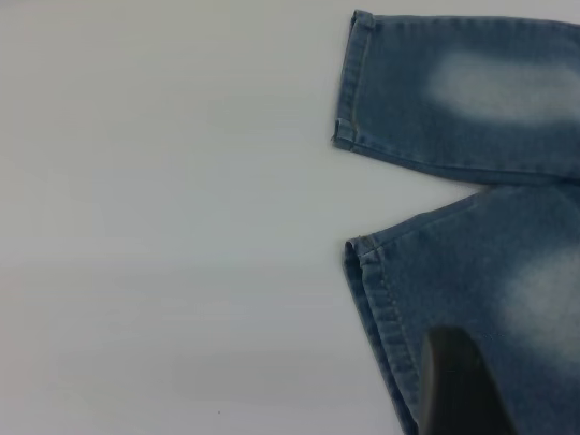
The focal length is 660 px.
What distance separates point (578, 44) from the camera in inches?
25.50

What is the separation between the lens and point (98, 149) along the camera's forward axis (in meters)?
0.555

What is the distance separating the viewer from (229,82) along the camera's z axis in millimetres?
610

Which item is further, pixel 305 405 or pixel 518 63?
pixel 518 63

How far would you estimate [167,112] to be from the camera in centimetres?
58.3

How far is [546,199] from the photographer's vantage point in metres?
0.531

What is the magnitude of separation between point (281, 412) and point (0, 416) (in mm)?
178

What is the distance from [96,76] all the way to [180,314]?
0.841 ft

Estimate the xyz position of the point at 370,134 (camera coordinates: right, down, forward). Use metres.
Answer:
(0.070, -0.072, 0.573)

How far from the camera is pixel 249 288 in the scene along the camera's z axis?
0.485 meters

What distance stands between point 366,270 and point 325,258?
0.034 m

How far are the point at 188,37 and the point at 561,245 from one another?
0.389m

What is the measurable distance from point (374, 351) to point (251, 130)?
227mm

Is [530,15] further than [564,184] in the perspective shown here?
Yes

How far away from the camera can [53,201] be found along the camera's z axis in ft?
1.714

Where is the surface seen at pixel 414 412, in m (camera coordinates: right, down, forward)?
(0.081, 0.128, 0.427)

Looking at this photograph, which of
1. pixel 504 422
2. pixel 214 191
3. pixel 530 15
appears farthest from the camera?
pixel 530 15

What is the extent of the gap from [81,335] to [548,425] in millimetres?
318

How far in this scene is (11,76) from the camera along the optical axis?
0.599 meters

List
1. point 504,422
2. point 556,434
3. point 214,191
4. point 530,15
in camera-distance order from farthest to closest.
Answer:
point 530,15
point 214,191
point 556,434
point 504,422

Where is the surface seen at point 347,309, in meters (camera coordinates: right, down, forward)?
(0.042, 0.068, 0.478)

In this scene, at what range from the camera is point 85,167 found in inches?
21.41

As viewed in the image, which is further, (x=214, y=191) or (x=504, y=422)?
(x=214, y=191)
